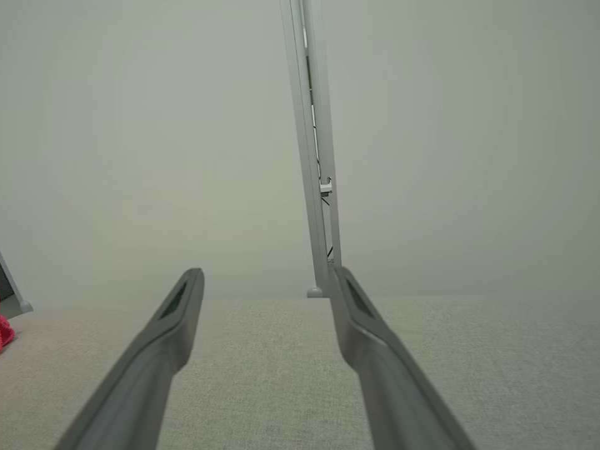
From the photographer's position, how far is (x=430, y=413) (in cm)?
6.0

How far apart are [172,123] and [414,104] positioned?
1.626 feet

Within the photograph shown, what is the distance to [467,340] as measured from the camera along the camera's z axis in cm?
33.4

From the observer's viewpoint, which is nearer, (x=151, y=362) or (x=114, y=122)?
(x=151, y=362)

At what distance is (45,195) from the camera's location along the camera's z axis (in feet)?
2.469

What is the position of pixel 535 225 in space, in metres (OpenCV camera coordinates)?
(0.458, 0.004, 0.649)

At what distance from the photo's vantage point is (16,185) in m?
0.753

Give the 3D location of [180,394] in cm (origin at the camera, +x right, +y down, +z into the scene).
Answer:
(-11.5, 16.5, 27.6)

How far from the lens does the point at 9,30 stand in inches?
25.25

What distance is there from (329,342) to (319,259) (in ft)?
1.291

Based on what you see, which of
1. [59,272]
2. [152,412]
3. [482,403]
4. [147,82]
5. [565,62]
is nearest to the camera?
[152,412]

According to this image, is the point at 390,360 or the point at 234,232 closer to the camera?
the point at 390,360

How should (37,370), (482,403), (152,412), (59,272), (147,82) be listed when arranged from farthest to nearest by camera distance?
(59,272), (147,82), (37,370), (482,403), (152,412)

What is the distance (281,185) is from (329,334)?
400 mm

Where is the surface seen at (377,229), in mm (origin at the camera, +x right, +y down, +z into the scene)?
(168, 12, 698)

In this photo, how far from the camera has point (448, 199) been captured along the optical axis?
65.9cm

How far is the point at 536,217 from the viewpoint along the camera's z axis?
0.645 m

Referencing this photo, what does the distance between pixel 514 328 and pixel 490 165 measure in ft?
1.242

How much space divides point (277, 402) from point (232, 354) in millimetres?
90

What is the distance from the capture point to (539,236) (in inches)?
25.77

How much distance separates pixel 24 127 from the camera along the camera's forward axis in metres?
0.704

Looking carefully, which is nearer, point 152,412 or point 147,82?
point 152,412

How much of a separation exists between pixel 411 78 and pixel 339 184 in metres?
0.228
